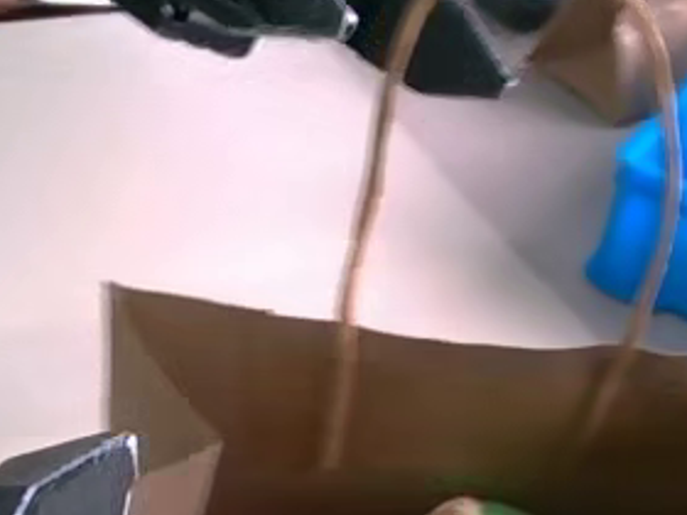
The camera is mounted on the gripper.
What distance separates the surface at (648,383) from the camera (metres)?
0.261 m.
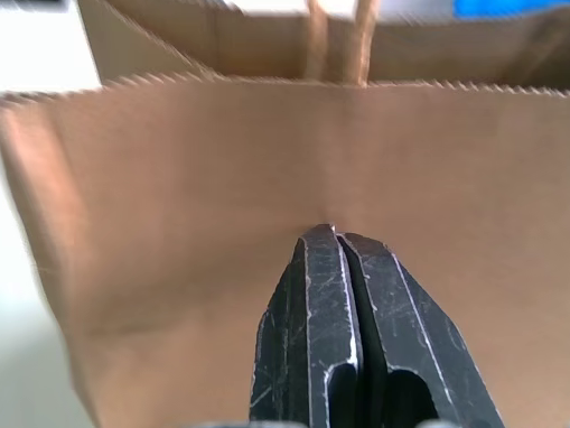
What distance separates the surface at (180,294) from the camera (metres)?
0.110 m.
